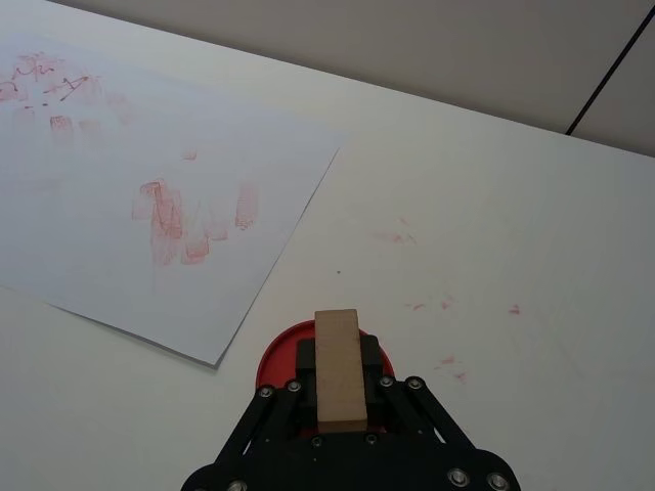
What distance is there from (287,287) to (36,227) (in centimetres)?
14.8

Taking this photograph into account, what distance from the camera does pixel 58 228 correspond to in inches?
9.01

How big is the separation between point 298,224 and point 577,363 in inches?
7.09

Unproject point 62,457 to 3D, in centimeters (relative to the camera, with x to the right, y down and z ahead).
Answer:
(-11.3, 9.0, 16.9)

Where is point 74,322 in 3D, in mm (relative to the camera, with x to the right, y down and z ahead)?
(-129, 39, 201)

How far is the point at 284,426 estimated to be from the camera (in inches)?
4.94

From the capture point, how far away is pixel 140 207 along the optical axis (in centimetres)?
24.5

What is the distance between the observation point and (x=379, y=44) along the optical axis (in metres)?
0.369

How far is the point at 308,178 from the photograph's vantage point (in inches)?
10.89

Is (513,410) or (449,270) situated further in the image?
(449,270)

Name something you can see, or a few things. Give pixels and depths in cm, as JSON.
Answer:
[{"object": "wooden stamp", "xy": [338, 353], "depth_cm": 15.2}]

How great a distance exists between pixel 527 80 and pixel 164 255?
0.348 meters

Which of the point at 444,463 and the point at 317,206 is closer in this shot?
the point at 444,463

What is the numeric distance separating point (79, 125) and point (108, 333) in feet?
0.534

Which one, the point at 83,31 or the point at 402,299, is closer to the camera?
the point at 402,299

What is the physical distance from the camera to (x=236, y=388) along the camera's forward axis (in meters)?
0.194

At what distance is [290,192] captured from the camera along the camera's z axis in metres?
0.268

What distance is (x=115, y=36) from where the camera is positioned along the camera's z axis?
1.153ft
